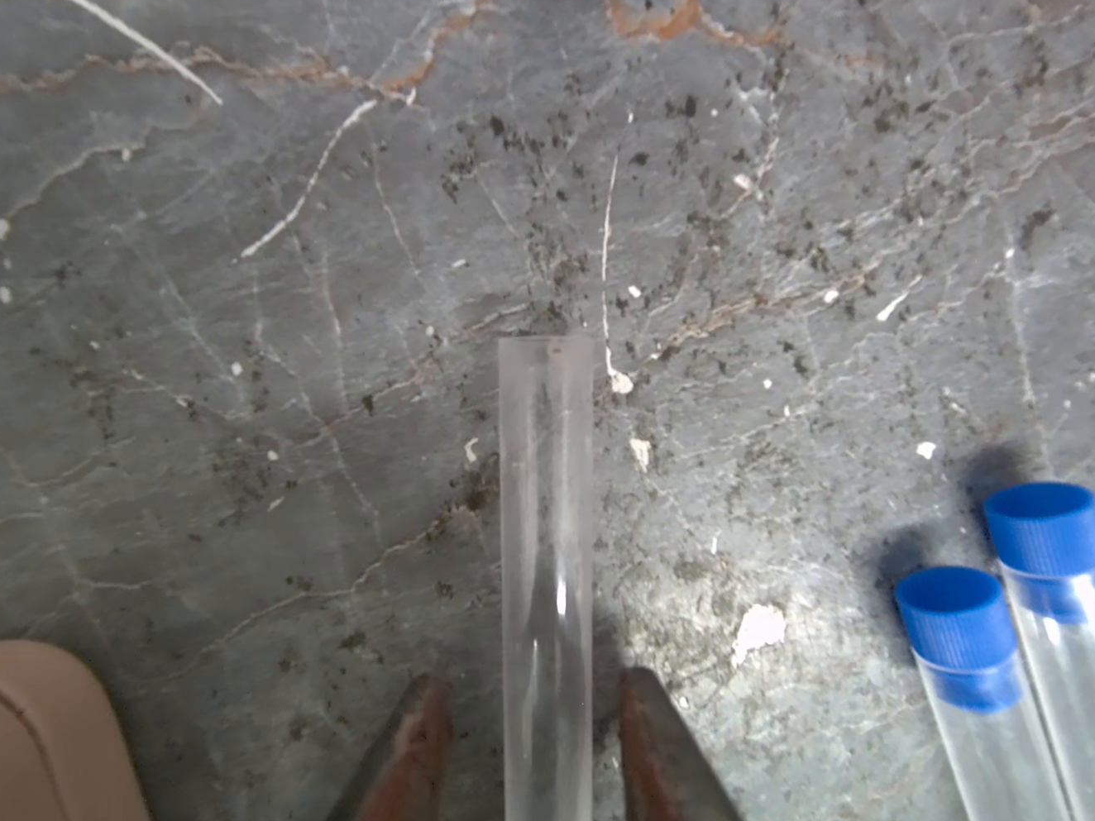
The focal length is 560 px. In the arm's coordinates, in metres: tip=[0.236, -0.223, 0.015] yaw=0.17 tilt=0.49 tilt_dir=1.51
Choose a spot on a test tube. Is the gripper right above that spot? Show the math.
Test tube: at (539, 767)
Spot straight below the gripper: (530, 704)
Error right in the image ≈ 0.001 m
Error up in the image ≈ -0.011 m
Image right, in the arm's axes = (cos(yaw), sin(yaw)) = (cos(0.17), sin(0.17)) = (0.986, 0.169)
Image up, in the arm's axes = (-sin(yaw), cos(yaw)) = (-0.169, 0.986)
Move = error right * image right + error up * image up = 0.001 * (0.986, 0.169) + (-0.011) * (-0.169, 0.986) = (0.003, -0.011) m
Target = tip + move = (0.236, -0.223) + (0.003, -0.011) = (0.239, -0.234) m
Distance to move = sqrt(0.003^2 + (-0.011)^2) = 0.011 m
Lined up (within 0.02 m)? 0.011 < 0.02, so yes
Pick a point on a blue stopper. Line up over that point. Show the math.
Blue stopper: at (953, 599)
Spot straight below the gripper: (530, 704)
Error right in the image ≈ 0.073 m
Error up in the image ≈ 0.017 m
Image right, in the arm's axes = (cos(yaw), sin(yaw)) = (cos(0.17), sin(0.17)) = (0.986, 0.169)
Image up, in the arm's axes = (-sin(yaw), cos(yaw)) = (-0.169, 0.986)
Move = error right * image right + error up * image up = 0.073 * (0.986, 0.169) + 0.017 * (-0.169, 0.986) = (0.069, 0.029) m
Target = tip + move = (0.236, -0.223) + (0.069, 0.029) = (0.305, -0.194) m
Distance to move = sqrt(0.069^2 + 0.029^2) = 0.075 m
Lined up before the move (within 0.02 m)? 0.075 >= 0.02, so no
